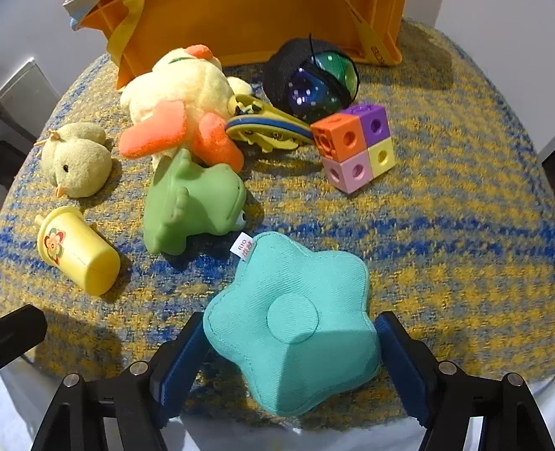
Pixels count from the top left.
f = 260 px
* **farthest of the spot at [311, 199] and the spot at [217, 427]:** the spot at [311, 199]
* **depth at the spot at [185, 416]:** 4.0 in
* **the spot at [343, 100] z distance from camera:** 5.4 in
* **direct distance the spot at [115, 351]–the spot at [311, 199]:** 5.7 in
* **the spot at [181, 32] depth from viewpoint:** 7.2 in
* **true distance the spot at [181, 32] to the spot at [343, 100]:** 6.9 in
